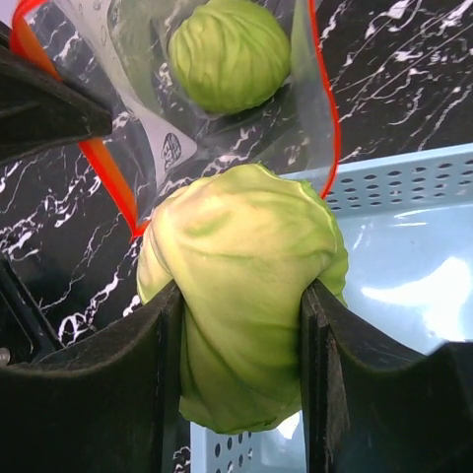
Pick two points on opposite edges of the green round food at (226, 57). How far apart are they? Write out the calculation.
Physical size: about 9.4 cm
Opposite edges: (183, 86), (277, 23)
Apparent size = sqrt((277 - 183)^2 + (86 - 23)^2) = 113 px
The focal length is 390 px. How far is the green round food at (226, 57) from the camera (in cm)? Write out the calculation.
Distance = focal length * physical size / apparent size = 390 * 9.4 / 113 = 32.4 cm
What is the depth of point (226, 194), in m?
0.130
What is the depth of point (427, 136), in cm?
31.1
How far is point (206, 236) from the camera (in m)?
0.124
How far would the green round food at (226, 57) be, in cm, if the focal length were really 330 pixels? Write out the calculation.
Distance = focal length * physical size / apparent size = 330 * 9.4 / 113 = 27.5 cm
